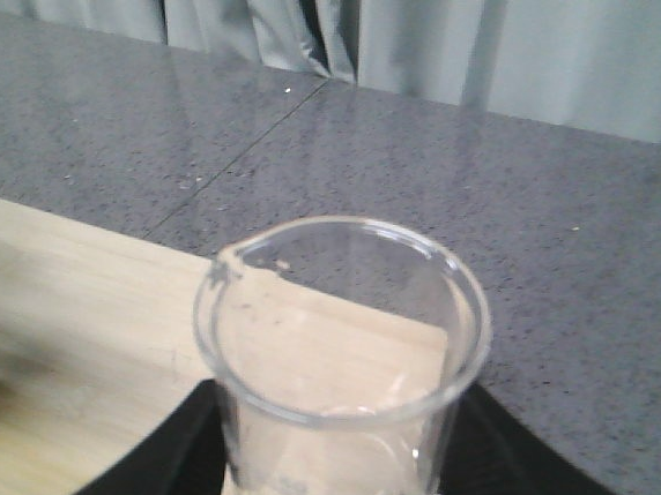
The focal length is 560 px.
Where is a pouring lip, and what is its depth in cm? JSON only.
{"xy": [446, 392], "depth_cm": 10.8}
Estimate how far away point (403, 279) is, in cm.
11.2
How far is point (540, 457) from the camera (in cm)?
8.4
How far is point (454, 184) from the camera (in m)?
0.44
